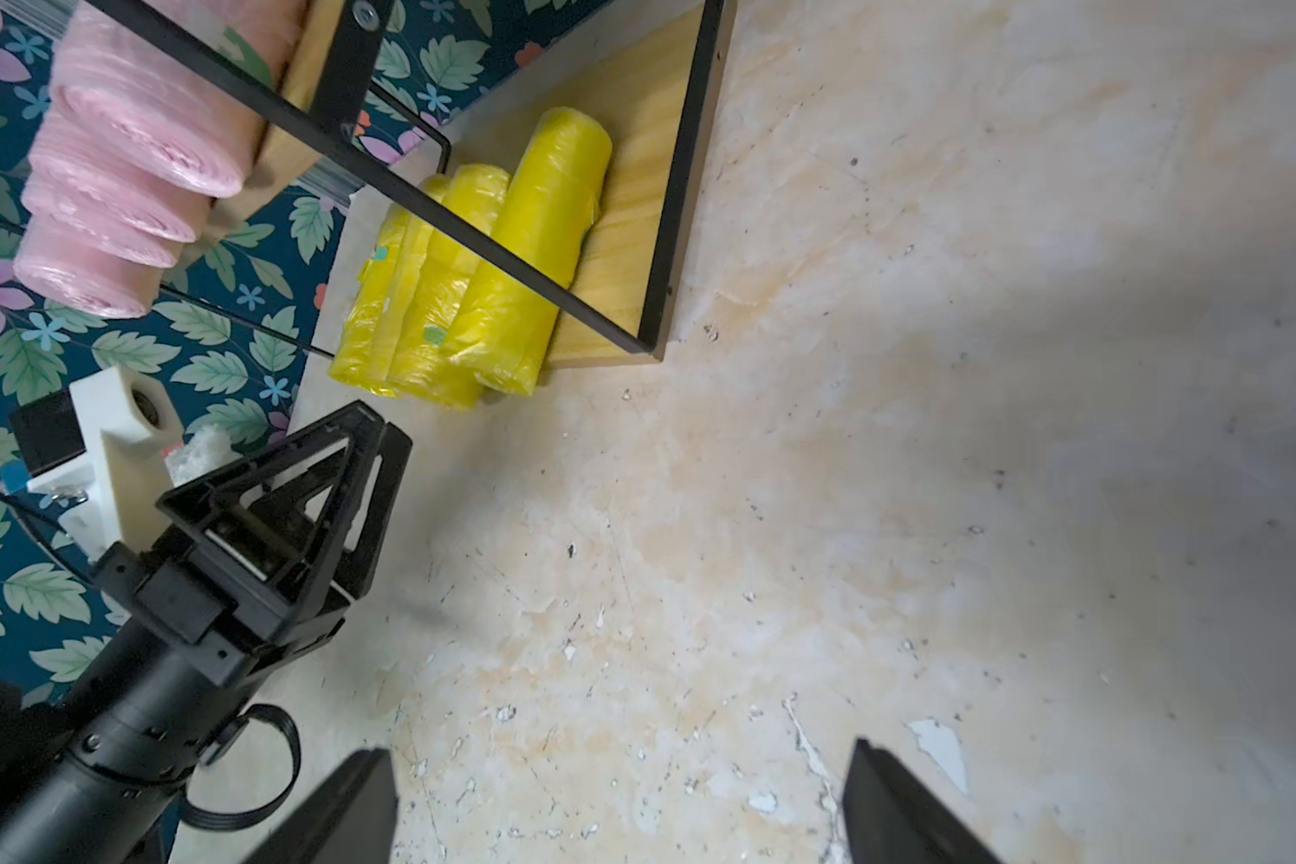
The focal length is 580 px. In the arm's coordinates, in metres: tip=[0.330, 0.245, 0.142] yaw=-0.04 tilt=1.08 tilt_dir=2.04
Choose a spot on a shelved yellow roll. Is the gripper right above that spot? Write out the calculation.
Shelved yellow roll: pixel (422, 373)
Where the gripper would land: (882, 757)
Error right in the image: about -0.201 m
Error up in the image: about 0.180 m
Image right, in the arm's axes = (cos(yaw), sin(yaw)) = (cos(-0.04), sin(-0.04)) = (0.999, -0.040)
Image up, in the arm's axes = (-sin(yaw), cos(yaw)) = (0.040, 0.999)
Move = error right * image right + error up * image up = -0.201 * (0.999, -0.040) + 0.180 * (0.040, 0.999) = (-0.194, 0.188) m
Goal = tip + move = (0.330, 0.245) + (-0.194, 0.188) = (0.136, 0.433) m
Length of the move = sqrt((-0.194)^2 + 0.188^2) = 0.270 m
Lined up (within 0.02 m)? 0.270 >= 0.02, so no
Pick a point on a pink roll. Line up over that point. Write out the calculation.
Pink roll: pixel (64, 269)
Where the gripper would land: (882, 757)
Error right in the image: about -0.260 m
Error up in the image: about 0.184 m
Image right, in the arm's axes = (cos(yaw), sin(yaw)) = (cos(-0.04), sin(-0.04)) = (0.999, -0.040)
Image up, in the arm's axes = (-sin(yaw), cos(yaw)) = (0.040, 0.999)
Move = error right * image right + error up * image up = -0.260 * (0.999, -0.040) + 0.184 * (0.040, 0.999) = (-0.252, 0.194) m
Goal = tip + move = (0.330, 0.245) + (-0.252, 0.194) = (0.078, 0.439) m
Length of the move = sqrt((-0.252)^2 + 0.194^2) = 0.318 m
Already lined up (within 0.02 m)? 0.318 >= 0.02, so no
